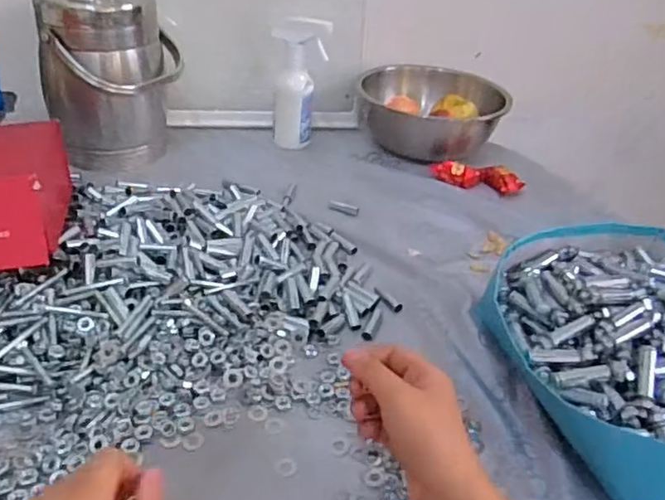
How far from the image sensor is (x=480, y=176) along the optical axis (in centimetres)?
88.7

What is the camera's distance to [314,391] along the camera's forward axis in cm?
52.8

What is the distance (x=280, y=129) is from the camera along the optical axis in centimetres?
93.8

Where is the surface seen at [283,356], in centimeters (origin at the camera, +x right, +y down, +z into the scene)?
(-4.5, 9.7, 55.9)

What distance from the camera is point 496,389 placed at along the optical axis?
1.801 ft

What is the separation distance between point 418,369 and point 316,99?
70.7cm

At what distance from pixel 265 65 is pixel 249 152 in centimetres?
18.7

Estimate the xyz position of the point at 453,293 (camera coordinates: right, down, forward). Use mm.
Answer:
(128, 47, 658)

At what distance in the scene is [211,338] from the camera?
1.819ft

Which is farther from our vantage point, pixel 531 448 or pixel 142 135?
pixel 142 135

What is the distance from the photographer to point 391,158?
94.3 centimetres

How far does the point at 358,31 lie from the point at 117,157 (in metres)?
0.411

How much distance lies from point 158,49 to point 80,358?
47.9 centimetres

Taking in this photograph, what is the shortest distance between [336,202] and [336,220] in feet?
0.163

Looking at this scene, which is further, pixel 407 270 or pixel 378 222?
pixel 378 222

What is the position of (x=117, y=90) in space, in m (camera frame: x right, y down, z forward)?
(-0.283, -0.209, 0.806)

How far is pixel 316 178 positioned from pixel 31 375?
47.4 centimetres

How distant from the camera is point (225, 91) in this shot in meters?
1.024

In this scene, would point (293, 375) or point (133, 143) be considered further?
point (133, 143)

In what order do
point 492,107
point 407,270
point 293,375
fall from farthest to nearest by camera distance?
point 492,107 → point 407,270 → point 293,375

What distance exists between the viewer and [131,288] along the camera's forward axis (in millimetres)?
571

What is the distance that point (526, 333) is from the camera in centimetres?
51.8

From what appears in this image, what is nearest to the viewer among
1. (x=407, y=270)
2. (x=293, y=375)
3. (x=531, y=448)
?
(x=531, y=448)
